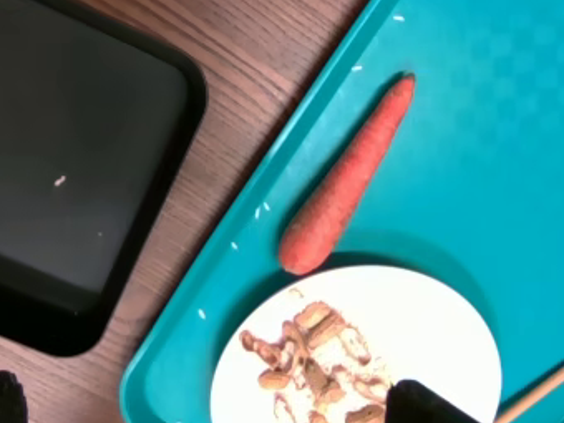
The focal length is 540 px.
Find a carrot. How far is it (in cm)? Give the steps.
Location: (314, 231)
Opposite edges: (288, 271), (414, 82)
Span in the image = √((414 - 288)² + (271 - 82)²) = 227 px
Real span ≈ 12.8 cm
Distance from the camera = focal length × real span / span in the image = 540 × 12.8 / 227 = 30.4 cm
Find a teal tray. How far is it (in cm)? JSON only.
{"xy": [549, 198], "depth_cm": 33.2}
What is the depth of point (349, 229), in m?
0.33
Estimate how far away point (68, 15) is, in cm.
29.6
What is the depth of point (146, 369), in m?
0.36
